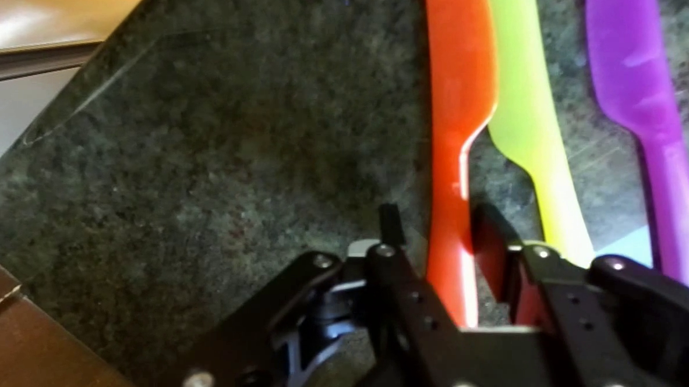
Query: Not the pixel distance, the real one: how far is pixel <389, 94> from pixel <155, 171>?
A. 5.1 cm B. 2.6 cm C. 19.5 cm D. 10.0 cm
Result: D.
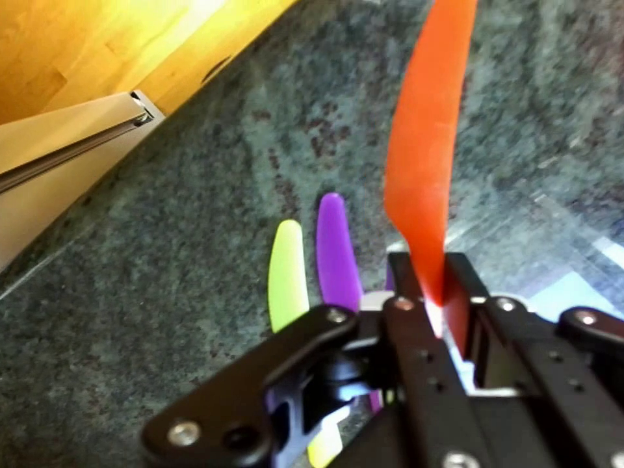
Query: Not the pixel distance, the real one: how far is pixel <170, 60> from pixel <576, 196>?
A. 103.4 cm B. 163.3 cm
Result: A.
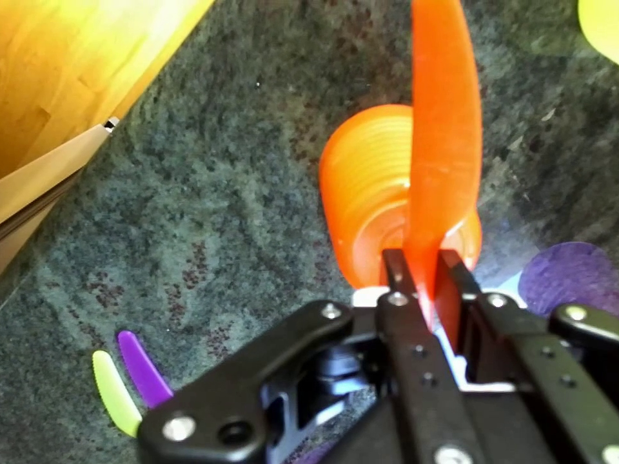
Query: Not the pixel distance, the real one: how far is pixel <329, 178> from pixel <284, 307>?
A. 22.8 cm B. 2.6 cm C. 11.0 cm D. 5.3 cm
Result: C.
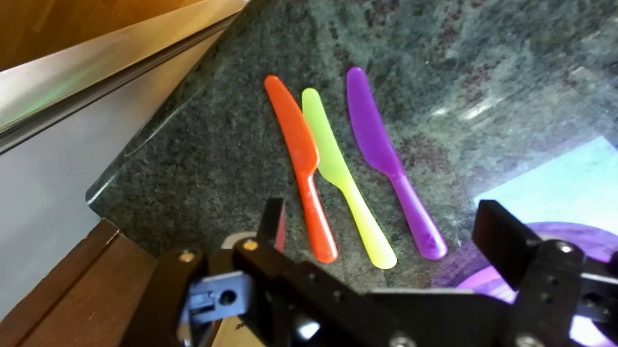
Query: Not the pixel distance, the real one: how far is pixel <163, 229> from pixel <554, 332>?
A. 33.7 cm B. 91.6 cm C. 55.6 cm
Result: A.
